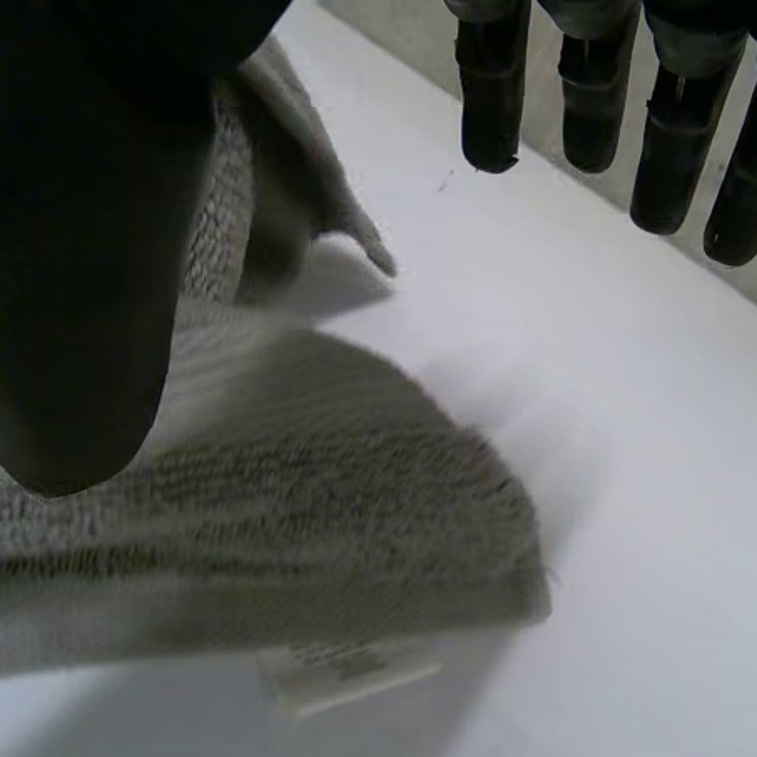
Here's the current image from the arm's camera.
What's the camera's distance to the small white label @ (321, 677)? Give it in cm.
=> Maybe 17 cm.
